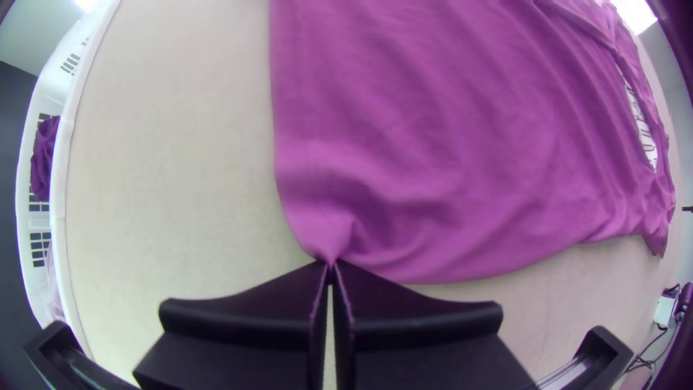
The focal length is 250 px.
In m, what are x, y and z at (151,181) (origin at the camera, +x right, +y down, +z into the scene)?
(-0.118, -0.012, 0.135)

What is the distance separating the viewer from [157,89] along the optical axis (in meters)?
0.14

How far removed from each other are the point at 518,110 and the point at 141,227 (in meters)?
0.26

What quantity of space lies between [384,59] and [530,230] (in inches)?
5.25

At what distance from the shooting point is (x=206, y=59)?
5.36 inches

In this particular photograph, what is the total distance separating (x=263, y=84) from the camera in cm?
13.2

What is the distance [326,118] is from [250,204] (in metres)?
0.06

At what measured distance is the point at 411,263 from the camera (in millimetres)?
117

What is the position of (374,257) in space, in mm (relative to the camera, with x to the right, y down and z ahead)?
(22, 28, 118)

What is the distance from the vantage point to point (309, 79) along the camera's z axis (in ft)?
0.41

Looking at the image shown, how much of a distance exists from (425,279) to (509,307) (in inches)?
2.70

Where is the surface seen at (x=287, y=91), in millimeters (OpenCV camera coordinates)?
(-23, -60, 128)

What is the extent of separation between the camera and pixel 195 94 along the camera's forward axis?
0.444 ft

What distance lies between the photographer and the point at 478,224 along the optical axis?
115 mm

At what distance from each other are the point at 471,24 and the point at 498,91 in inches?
2.15

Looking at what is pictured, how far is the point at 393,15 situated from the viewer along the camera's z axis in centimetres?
12.5

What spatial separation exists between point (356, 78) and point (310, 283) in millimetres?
107

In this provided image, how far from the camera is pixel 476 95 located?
0.12 m
